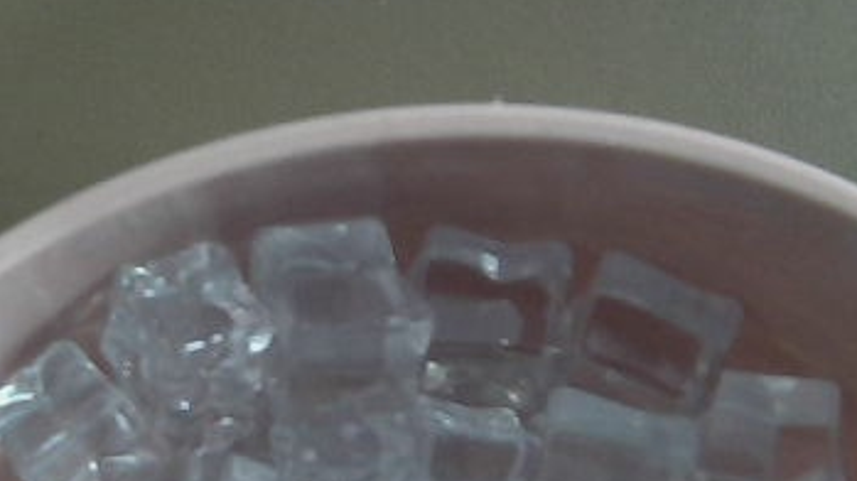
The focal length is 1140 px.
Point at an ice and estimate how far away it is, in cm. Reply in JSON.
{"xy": [651, 334], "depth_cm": 17.4}
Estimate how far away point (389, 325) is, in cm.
16.9
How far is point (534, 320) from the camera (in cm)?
17.4
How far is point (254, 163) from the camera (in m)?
0.12
